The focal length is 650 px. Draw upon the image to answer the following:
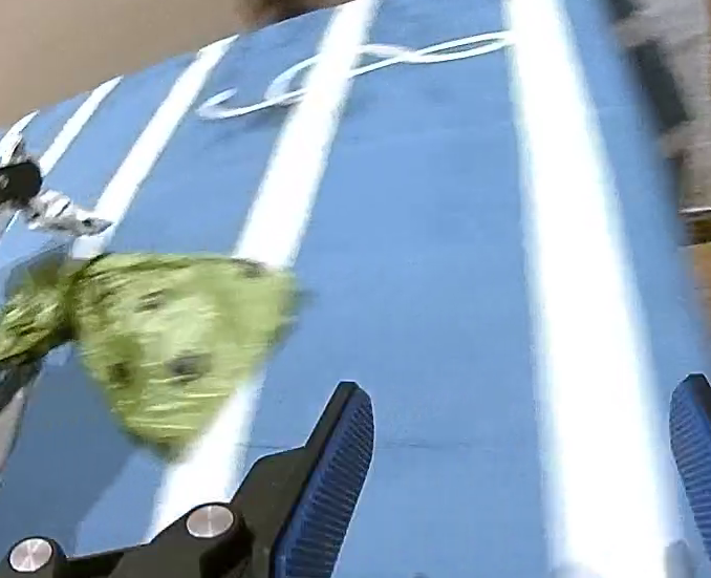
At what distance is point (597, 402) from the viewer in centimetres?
17.4

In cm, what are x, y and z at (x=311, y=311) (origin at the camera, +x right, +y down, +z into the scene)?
(-1.7, 0.8, 24.7)

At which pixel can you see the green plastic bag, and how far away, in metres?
(160, 325), 0.259 metres

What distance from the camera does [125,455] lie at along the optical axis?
23.1 centimetres

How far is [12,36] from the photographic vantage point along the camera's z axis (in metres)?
1.007

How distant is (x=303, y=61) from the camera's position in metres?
0.421

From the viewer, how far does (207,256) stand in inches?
10.87

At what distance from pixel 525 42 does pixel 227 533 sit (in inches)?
12.85

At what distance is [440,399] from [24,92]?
46.89 inches

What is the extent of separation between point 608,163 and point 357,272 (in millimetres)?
110

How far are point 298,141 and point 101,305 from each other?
139 mm

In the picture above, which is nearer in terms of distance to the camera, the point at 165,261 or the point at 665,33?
the point at 165,261

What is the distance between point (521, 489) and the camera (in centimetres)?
16.6

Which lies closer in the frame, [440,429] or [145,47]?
[440,429]

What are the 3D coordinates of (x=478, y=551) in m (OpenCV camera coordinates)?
(0.029, 0.069, 0.159)

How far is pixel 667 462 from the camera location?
152 mm

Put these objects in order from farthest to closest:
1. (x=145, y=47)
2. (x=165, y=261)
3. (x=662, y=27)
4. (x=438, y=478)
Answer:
(x=145, y=47)
(x=662, y=27)
(x=165, y=261)
(x=438, y=478)

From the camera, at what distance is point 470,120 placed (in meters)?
0.297
